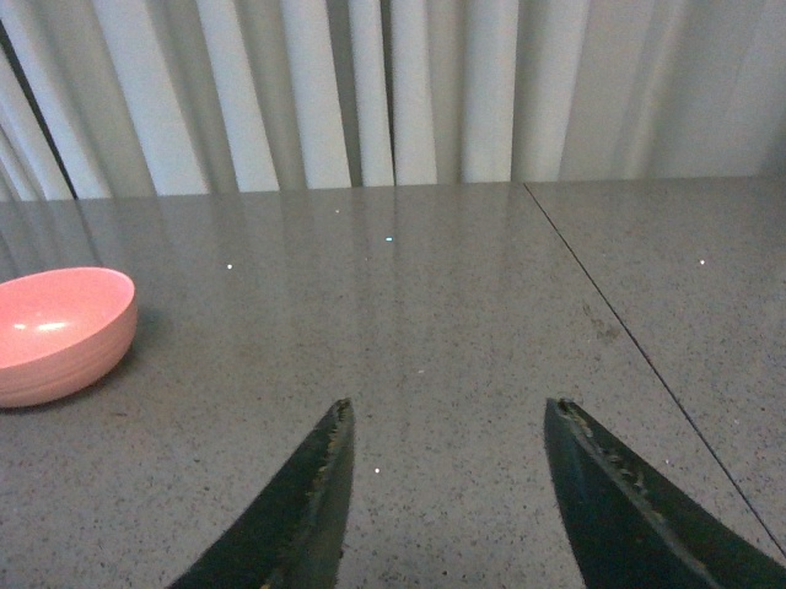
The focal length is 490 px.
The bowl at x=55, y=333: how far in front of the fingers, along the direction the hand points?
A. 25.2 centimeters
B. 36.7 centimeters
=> A
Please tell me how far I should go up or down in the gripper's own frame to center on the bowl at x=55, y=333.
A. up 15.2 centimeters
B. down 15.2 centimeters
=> B
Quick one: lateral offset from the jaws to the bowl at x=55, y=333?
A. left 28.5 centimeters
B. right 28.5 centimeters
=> A
